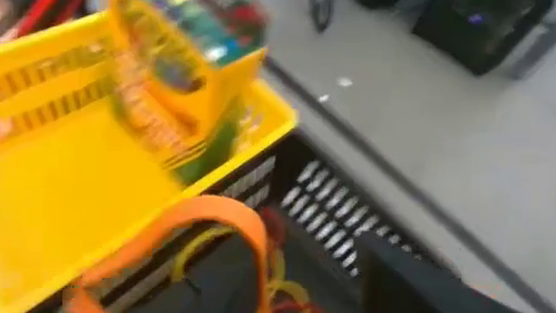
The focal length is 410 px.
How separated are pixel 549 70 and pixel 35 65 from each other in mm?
2751

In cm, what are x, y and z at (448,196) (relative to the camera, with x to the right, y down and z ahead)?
(68.0, 16.0, 160.4)

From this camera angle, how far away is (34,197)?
0.670 ft

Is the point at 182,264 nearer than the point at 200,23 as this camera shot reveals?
No

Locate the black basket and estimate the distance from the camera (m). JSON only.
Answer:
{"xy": [321, 210], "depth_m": 0.220}

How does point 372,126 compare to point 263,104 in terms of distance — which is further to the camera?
point 372,126

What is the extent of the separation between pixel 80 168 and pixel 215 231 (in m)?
0.084

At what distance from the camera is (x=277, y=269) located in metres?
0.213

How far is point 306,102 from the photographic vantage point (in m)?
1.689

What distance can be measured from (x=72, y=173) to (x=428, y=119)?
1800 mm

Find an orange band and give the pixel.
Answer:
(237, 215)

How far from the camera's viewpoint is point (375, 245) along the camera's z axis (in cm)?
9.4

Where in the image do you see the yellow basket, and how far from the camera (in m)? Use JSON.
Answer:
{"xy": [8, 198], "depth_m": 0.200}

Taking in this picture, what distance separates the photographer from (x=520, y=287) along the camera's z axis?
1.454m

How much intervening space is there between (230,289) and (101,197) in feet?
0.555

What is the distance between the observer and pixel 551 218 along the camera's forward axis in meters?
1.685

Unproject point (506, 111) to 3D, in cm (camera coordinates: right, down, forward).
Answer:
(113.9, -22.2, 201.0)

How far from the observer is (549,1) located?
176.9cm

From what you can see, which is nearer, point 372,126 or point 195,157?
point 195,157

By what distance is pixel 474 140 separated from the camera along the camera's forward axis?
1.829m

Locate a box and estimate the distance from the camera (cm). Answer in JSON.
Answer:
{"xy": [176, 74], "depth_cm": 17.9}
